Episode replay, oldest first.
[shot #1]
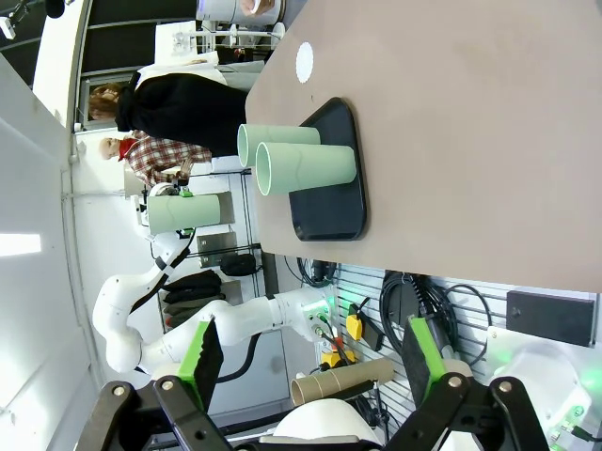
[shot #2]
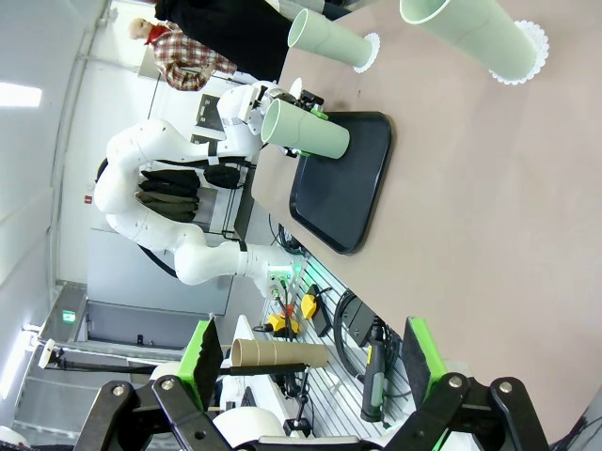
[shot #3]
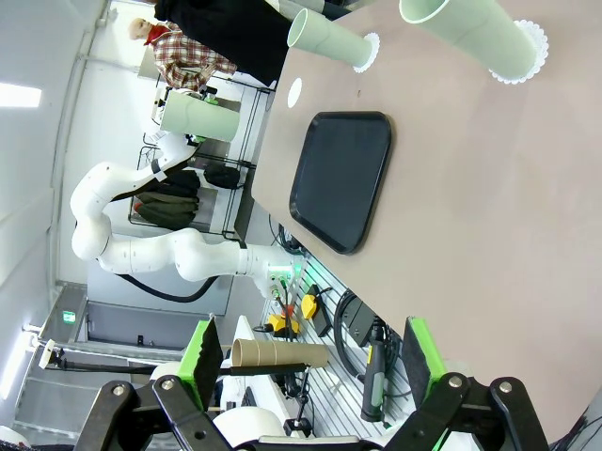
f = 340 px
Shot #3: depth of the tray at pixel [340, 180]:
0.67 meters
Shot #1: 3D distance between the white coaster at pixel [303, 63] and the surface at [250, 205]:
3.94 meters
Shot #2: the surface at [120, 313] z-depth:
4.32 meters
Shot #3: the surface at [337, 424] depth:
0.78 meters
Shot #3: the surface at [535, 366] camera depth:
0.27 meters
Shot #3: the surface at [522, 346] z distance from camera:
0.29 meters
